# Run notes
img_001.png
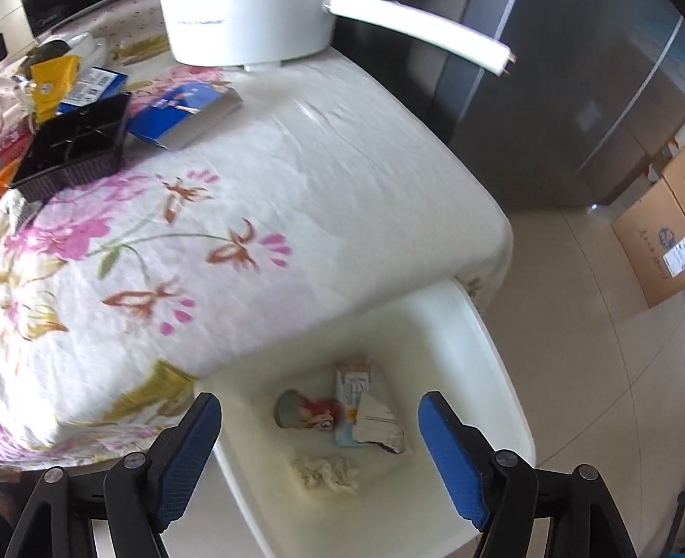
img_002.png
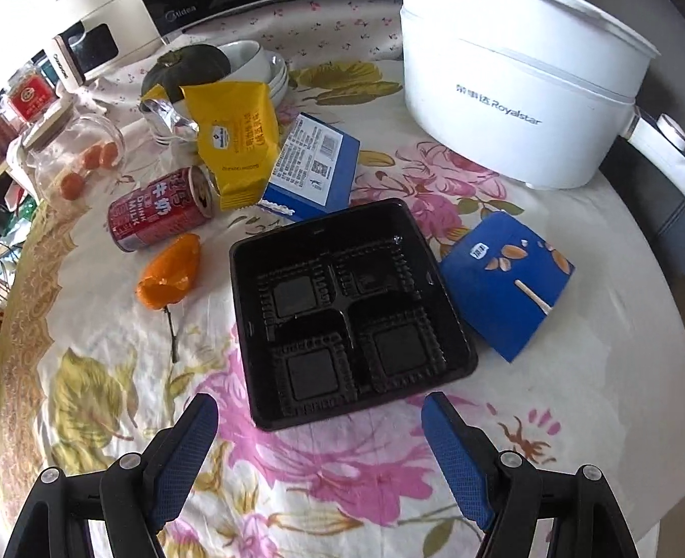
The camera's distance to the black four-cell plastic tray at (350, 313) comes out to 17.6 cm.
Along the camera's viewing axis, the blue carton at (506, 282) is 16.7 cm out.
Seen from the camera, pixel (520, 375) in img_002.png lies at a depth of 16.1 cm.
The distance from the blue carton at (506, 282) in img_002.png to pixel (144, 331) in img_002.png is 25.5 cm.
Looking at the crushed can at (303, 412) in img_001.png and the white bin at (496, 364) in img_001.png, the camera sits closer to the white bin.
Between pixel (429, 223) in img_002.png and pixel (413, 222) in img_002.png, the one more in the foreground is pixel (413, 222) in img_002.png.
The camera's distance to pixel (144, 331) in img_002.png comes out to 20.3 cm.
